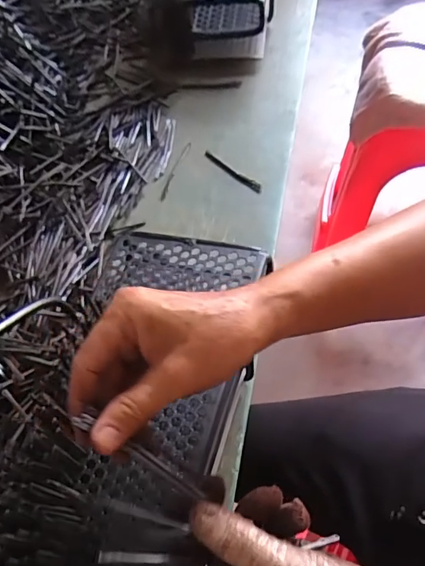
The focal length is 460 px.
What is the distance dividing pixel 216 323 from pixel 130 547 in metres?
0.176

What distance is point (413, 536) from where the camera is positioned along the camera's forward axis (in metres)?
0.360

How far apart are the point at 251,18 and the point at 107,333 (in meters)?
0.600

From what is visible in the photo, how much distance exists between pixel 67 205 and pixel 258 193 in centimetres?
22.7

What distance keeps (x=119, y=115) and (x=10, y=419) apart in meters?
0.448

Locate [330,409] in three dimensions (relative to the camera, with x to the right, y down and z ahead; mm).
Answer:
(128, 143, 482)

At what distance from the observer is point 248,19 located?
0.724 meters

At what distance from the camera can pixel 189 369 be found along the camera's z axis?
24.2 centimetres

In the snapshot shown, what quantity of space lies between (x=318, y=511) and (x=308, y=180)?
4.119ft

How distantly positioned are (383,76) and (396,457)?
757 mm

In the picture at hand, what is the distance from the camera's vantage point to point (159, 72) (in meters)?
0.787

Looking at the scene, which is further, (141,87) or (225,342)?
(141,87)

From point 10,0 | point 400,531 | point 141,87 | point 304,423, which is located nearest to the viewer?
point 400,531

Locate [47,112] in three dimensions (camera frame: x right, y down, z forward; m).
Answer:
(-0.215, -0.199, 0.680)

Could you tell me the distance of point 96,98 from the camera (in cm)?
73.5

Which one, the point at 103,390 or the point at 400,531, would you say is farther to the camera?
the point at 400,531

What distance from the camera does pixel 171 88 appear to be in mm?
745

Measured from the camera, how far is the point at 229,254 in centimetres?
43.3

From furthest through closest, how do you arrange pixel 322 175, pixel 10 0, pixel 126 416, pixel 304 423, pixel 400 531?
pixel 322 175, pixel 10 0, pixel 304 423, pixel 400 531, pixel 126 416

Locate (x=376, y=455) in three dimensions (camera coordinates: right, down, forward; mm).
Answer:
(157, 169, 414)

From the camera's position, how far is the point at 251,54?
2.449ft

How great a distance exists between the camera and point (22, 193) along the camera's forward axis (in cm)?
60.4
